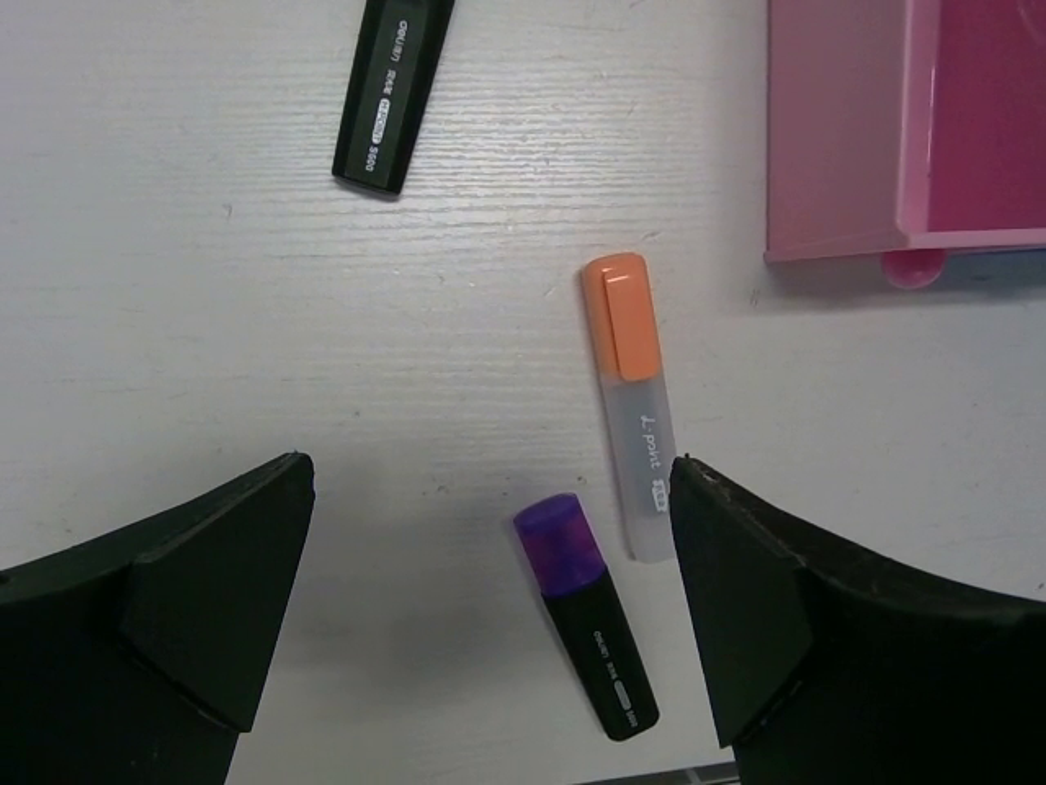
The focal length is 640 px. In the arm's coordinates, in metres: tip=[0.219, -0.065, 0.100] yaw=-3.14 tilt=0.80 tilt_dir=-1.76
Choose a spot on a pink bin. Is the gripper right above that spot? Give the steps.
Pink bin: pixel (909, 102)
Where the gripper would land: (452, 417)
Error right in the image ~ 0.120 m
Error up in the image ~ 0.096 m
Image right, in the arm's axes = (cos(yaw), sin(yaw)) = (cos(-3.14), sin(-3.14)) = (-1.000, -0.002)
Image up, in the arm's axes = (-sin(yaw), cos(yaw)) = (0.002, -1.000)
Move = error right * image right + error up * image up = 0.120 * (-1.000, -0.002) + 0.096 * (0.002, -1.000) = (-0.120, -0.096) m
Goal = tip + move = (0.219, -0.065) + (-0.120, -0.096) = (0.099, -0.161) m
Distance to move = sqrt((-0.120)**2 + (-0.096)**2) = 0.154 m
Lined up (within 0.02 m)? 0.154 >= 0.02, so no
